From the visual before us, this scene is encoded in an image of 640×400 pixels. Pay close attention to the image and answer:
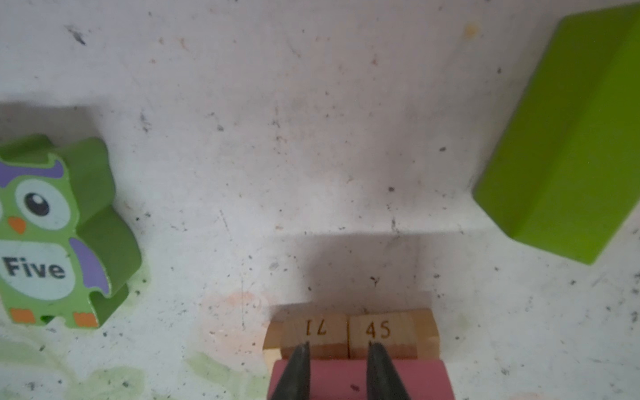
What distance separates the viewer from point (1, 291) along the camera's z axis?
123 millimetres

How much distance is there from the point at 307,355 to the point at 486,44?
106 mm

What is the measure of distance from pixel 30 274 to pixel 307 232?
0.338 ft

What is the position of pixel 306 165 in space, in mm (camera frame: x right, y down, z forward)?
(-5, -12, 113)

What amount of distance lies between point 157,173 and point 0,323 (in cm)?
12.0

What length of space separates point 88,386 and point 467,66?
0.232m

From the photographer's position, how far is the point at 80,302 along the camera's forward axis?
12.2 cm

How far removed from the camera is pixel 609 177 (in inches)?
2.98

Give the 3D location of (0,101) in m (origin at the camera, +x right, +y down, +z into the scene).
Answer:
(-0.112, -0.033, 0.112)

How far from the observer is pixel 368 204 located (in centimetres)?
11.7

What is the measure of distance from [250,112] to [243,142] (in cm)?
1.1

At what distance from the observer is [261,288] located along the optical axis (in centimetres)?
13.7

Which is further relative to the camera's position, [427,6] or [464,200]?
[464,200]

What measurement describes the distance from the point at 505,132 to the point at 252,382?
16.1 cm

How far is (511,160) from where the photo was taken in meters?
0.093

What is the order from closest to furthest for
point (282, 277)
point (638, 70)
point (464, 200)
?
1. point (638, 70)
2. point (464, 200)
3. point (282, 277)

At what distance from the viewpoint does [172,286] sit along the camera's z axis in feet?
0.460

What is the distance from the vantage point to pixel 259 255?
0.427ft

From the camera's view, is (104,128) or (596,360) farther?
(596,360)

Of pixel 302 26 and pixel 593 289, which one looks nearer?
pixel 302 26

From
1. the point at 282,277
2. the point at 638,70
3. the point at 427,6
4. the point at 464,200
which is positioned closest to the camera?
the point at 638,70

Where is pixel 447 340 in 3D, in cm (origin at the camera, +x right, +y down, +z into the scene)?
(6.1, 6.2, 14.1)

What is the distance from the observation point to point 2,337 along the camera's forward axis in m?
0.161
